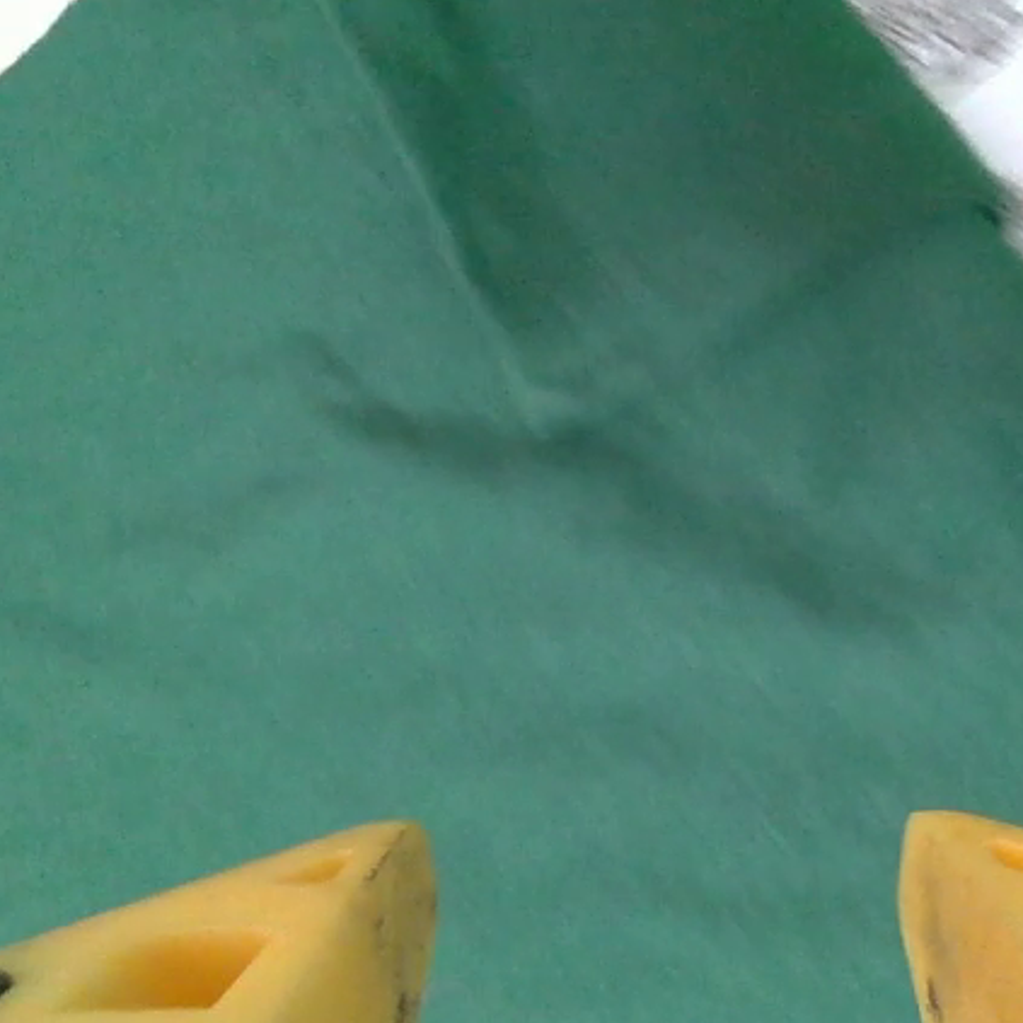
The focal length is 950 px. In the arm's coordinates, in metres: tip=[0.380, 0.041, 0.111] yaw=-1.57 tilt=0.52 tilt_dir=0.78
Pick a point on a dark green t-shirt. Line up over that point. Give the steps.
Dark green t-shirt: pixel (480, 385)
Spot straight below the gripper: (847, 646)
Offset right in the image ≈ -0.080 m
Offset up in the image ≈ 0.052 m
Image right, in the arm's axes = (cos(yaw), sin(yaw)) = (cos(-1.57), sin(-1.57)) = (0.001, -1.000)
Image up, in the arm's axes = (-sin(yaw), cos(yaw)) = (1.000, 0.001)
Move = offset right × image right + offset up × image up = -0.080 × (0.001, -1.000) + 0.052 × (1.000, 0.001) = (0.052, 0.080) m
New position = tip + move = (0.380, 0.041) + (0.052, 0.080) = (0.432, 0.121) m
Length of the move = √(0.052² + 0.080²) = 0.095 m
Already lined up (within 0.02 m)? 0.095 ≥ 0.02, so no
